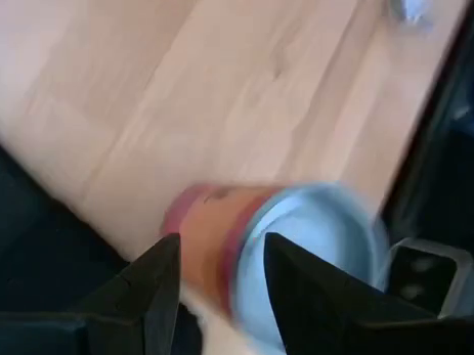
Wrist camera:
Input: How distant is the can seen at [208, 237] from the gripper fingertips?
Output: 2.3 centimetres
